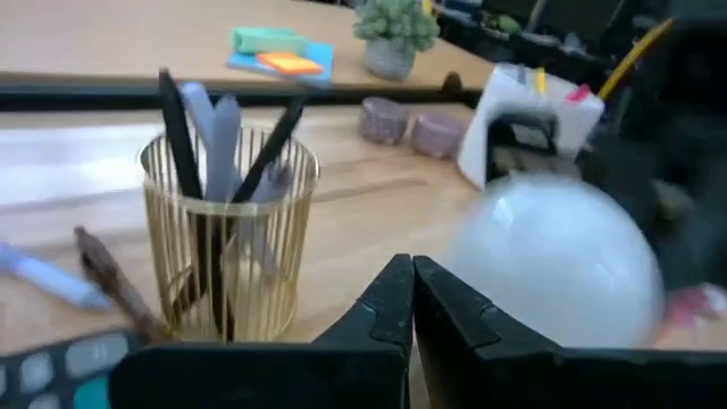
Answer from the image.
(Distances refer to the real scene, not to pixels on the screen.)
The distance separating the spot at pixel <453, 365> and the spot at pixel <299, 96> is roughly 47.4 centimeters.
Between the spot at pixel <130, 220> and the spot at pixel <245, 92>, the lens is nearest to the spot at pixel <130, 220>.
Checking the spot at pixel <94, 52> against the spot at pixel <453, 365>, the farther from the camera turns out to be the spot at pixel <94, 52>.
The spot at pixel <326, 132> is at a depth of 45.0 centimeters.
